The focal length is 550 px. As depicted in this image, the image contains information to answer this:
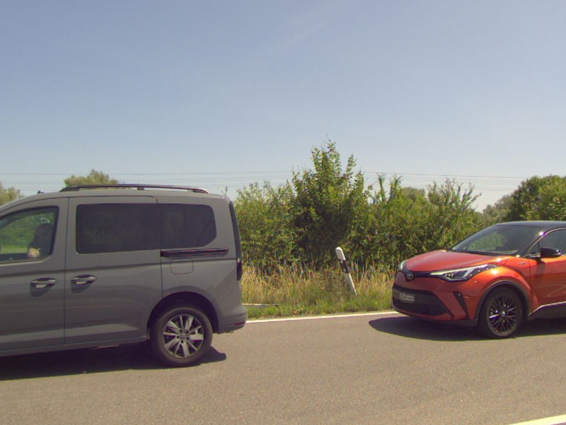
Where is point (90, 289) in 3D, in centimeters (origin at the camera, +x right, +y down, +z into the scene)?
(-191, 74, 530)

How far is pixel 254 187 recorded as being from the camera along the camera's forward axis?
64.1 feet

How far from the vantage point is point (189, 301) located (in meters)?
5.80

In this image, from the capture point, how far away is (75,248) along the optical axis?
5.24 meters

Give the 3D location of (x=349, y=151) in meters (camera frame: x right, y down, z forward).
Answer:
(2.34, -2.08, 19.56)

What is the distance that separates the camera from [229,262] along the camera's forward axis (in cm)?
593

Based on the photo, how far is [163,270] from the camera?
5553mm

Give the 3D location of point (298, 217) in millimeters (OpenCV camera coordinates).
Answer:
(514, 170, 19163)

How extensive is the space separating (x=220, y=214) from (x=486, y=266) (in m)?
3.72

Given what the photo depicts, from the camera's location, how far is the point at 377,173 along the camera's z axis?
1998 cm

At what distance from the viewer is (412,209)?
2052 centimetres

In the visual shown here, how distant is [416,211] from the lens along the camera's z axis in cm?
2121

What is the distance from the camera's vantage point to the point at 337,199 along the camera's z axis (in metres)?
19.0

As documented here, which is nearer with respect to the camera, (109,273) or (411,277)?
(109,273)

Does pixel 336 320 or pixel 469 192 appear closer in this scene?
pixel 336 320

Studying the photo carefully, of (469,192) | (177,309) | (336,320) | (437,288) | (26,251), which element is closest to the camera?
(26,251)

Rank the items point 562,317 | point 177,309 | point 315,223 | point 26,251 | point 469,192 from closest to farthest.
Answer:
point 26,251 < point 177,309 < point 562,317 < point 315,223 < point 469,192

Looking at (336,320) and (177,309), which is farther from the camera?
(336,320)

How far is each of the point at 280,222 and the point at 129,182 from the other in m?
13.0

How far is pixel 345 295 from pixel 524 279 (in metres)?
3.14

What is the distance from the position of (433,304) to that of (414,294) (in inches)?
14.0

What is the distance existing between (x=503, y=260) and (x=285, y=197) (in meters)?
12.2

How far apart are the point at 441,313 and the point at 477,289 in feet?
1.82
